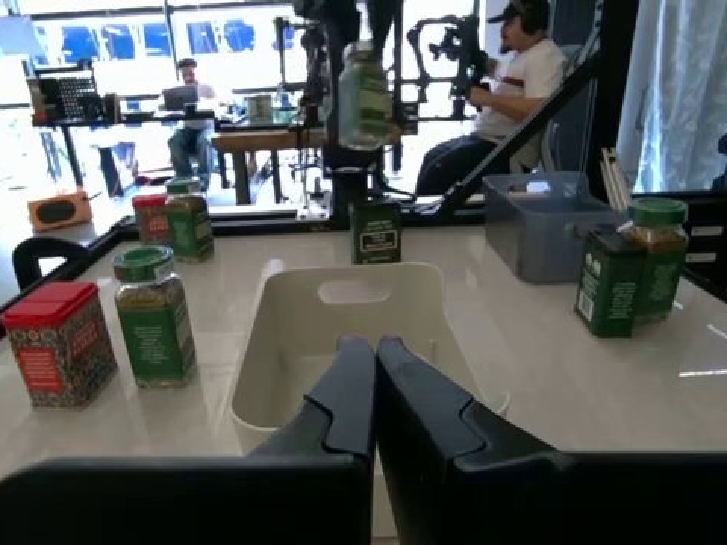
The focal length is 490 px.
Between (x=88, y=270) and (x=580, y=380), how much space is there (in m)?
0.647

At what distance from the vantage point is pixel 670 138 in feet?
9.368

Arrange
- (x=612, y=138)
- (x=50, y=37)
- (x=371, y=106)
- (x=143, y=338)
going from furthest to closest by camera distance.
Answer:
(x=50, y=37)
(x=612, y=138)
(x=371, y=106)
(x=143, y=338)

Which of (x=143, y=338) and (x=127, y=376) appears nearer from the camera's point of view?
(x=143, y=338)

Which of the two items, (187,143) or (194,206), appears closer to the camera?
(194,206)

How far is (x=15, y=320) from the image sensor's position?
0.344 metres

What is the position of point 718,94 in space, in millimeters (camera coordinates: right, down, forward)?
(1790, -901, 2628)

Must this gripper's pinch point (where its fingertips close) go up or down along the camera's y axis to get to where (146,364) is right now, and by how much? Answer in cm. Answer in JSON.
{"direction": "down", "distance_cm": 5.4}

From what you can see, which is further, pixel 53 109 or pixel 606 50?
pixel 53 109

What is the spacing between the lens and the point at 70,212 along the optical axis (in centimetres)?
321.1

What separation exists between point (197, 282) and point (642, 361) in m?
0.488

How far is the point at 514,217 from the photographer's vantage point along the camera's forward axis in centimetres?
58.6

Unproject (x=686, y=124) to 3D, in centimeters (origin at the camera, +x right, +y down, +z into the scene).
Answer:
(173.5, -79.6, 278.3)

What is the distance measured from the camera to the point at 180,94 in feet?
9.642

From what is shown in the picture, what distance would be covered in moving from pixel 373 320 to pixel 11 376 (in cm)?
34.7

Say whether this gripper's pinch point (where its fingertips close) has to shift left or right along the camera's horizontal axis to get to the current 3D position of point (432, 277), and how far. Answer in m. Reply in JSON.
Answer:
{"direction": "right", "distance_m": 0.053}

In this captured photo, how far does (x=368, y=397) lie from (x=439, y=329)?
1.047ft

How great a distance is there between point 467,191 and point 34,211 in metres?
3.352

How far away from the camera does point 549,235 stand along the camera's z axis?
548 mm

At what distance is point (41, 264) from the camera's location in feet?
2.317

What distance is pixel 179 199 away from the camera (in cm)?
64.7

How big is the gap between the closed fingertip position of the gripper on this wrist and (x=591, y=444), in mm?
299

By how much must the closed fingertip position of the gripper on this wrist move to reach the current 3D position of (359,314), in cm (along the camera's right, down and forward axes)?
(-0.5, 1.4, 30.3)

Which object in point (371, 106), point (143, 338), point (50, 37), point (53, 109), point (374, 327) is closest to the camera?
point (143, 338)

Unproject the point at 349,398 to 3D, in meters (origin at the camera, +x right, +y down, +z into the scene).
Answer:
(-0.002, 0.019, 0.074)

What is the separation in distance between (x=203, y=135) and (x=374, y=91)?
2.763 m

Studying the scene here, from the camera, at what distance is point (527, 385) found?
0.411 metres
